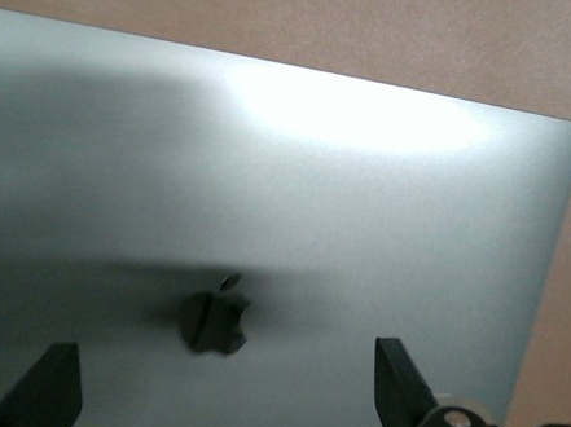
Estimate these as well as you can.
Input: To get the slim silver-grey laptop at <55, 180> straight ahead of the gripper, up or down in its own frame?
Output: Up.
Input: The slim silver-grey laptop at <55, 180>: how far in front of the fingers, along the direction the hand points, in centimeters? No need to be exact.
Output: About 3 cm.
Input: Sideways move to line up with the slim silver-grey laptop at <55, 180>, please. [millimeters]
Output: 69 mm to the left.
